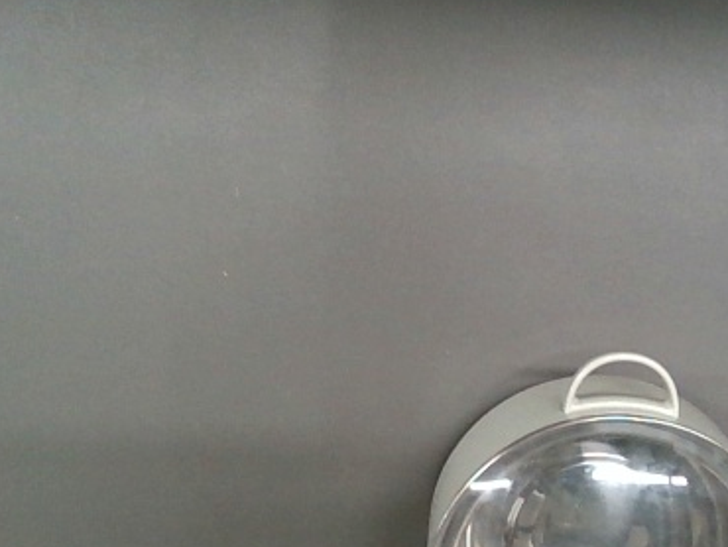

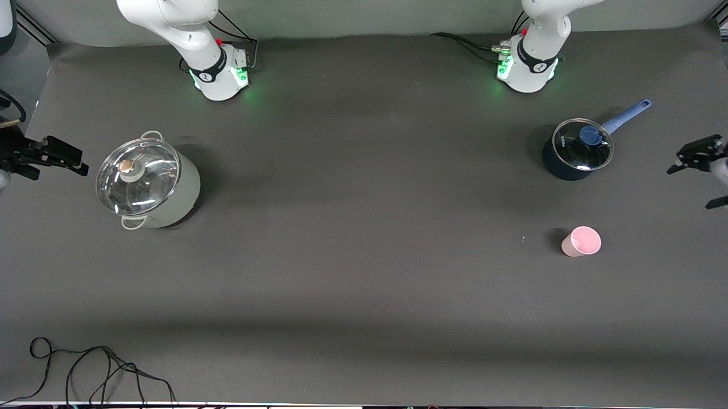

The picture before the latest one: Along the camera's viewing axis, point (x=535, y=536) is 22 in out.
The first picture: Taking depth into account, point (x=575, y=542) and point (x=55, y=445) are 17 in apart.
